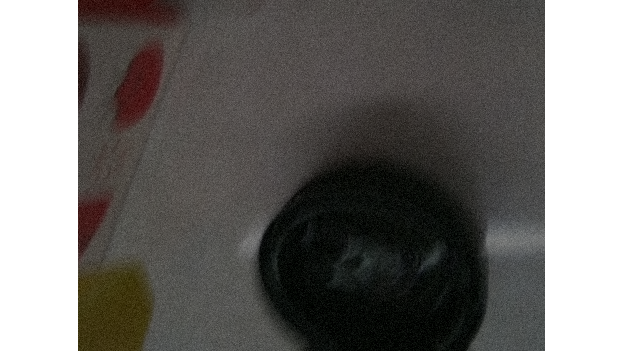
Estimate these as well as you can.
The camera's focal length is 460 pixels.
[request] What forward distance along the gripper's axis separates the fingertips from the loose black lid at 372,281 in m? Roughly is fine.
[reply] Approx. 0.07m
